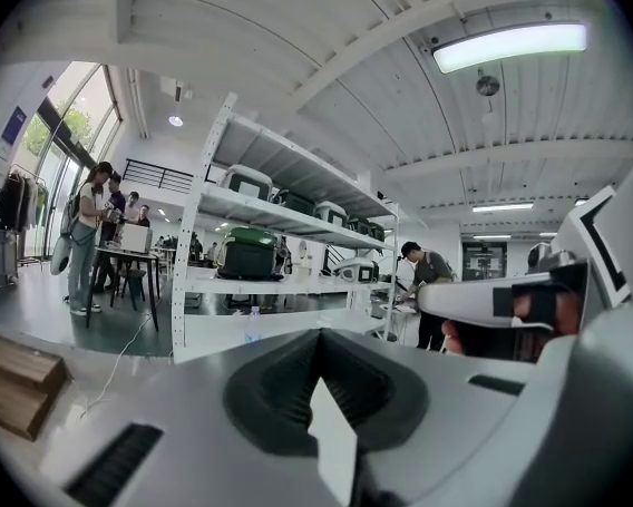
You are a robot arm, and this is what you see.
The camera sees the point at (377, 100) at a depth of 135.3 centimeters.
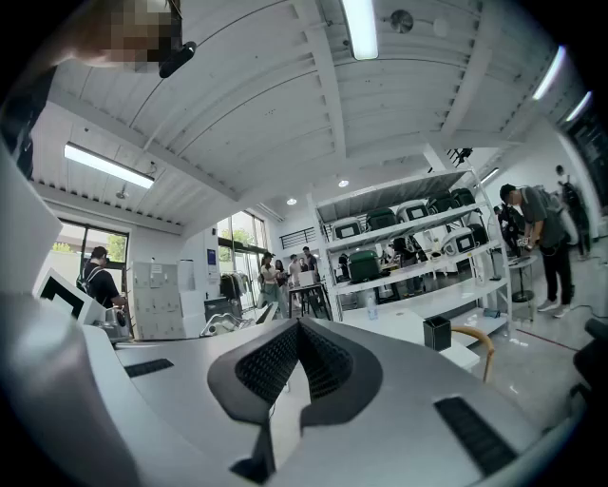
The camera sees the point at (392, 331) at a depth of 68.2 centimeters.
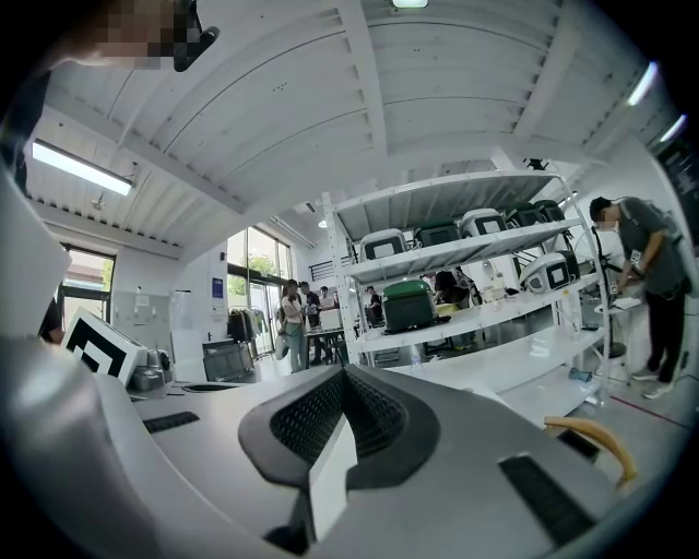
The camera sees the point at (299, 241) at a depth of 619.6 centimeters.
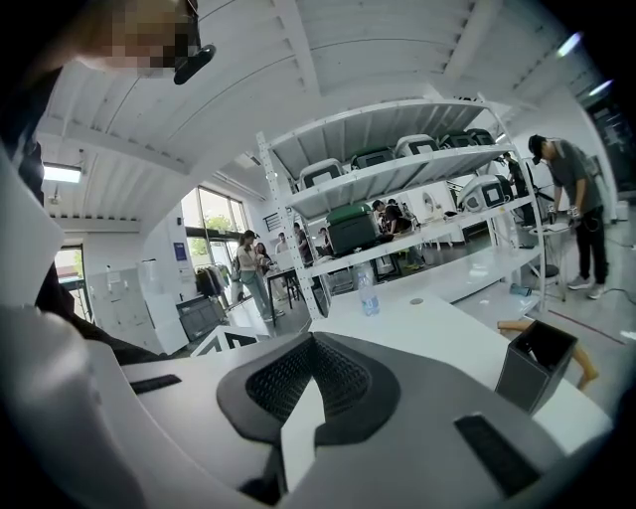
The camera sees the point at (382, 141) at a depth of 104.4 centimeters.
